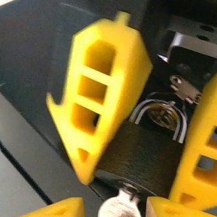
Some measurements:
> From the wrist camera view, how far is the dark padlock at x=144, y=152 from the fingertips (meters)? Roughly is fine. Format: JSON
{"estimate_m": 0.02}
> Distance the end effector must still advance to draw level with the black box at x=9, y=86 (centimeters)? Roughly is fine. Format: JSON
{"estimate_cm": 5}
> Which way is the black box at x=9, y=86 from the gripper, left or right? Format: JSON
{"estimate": "left"}
